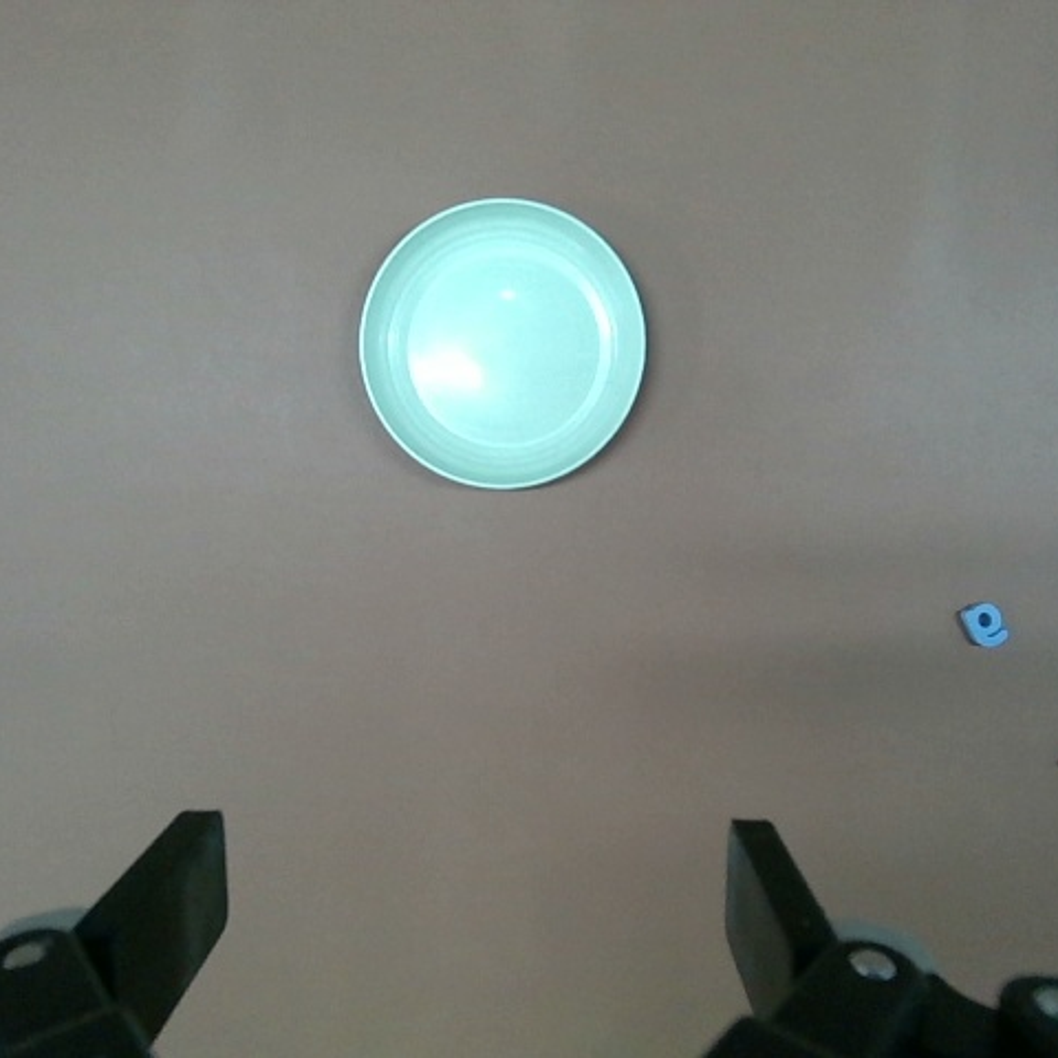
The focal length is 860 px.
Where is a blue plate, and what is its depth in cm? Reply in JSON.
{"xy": [503, 340], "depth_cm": 61.4}
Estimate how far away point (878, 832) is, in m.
0.649
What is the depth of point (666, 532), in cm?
63.0
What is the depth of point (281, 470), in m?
0.632
